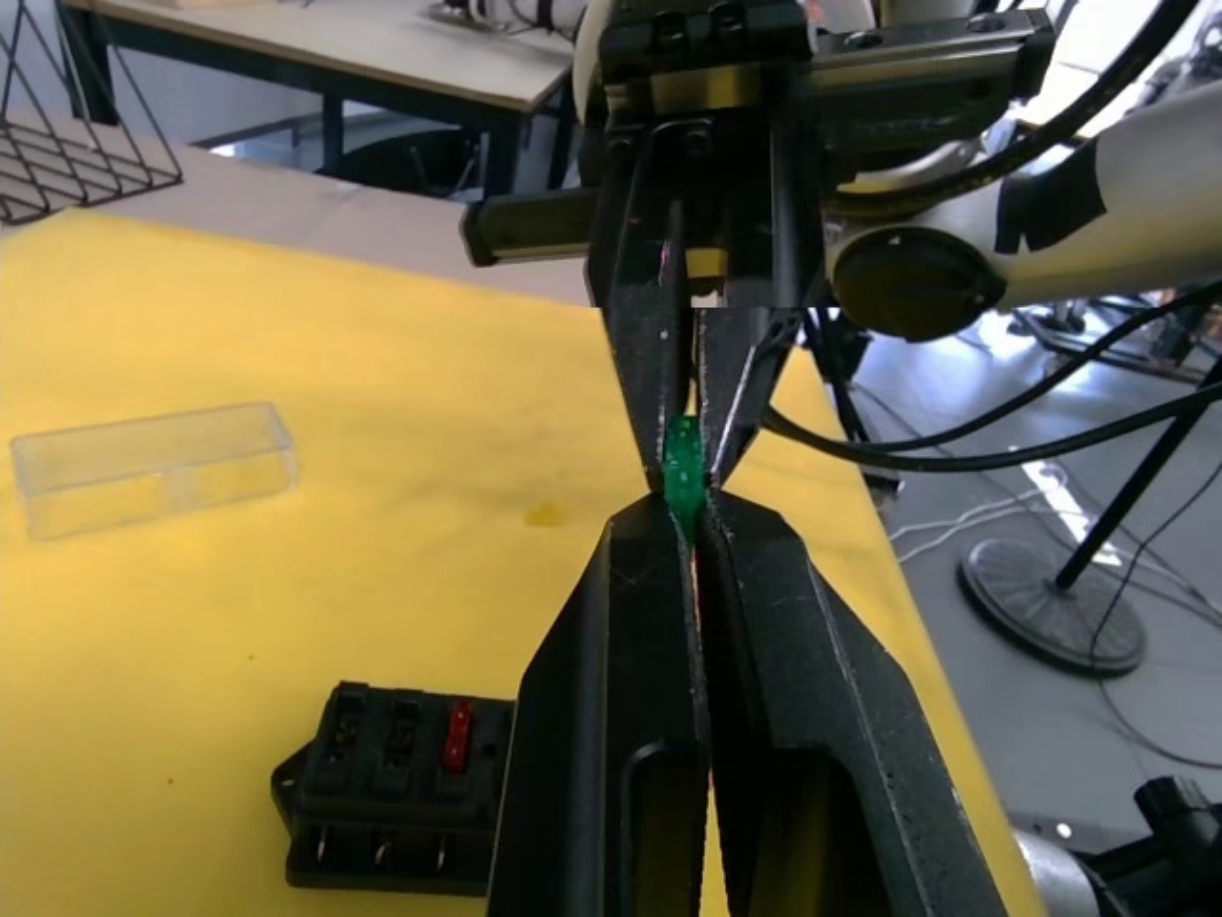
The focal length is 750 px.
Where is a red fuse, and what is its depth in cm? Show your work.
Location: (455, 753)
Edges: (452, 772), (465, 699)
Apparent size = √((465 − 452)² + (772 − 699)²) = 74 px
True size ≈ 2.1 cm
Depth = focal length × true size / apparent size = 750 × 2.1 / 74 = 21.3 cm
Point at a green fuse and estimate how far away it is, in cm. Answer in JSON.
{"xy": [680, 459], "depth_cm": 9.7}
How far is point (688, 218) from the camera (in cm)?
13.8
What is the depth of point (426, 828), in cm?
18.5
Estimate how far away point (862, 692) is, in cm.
6.4
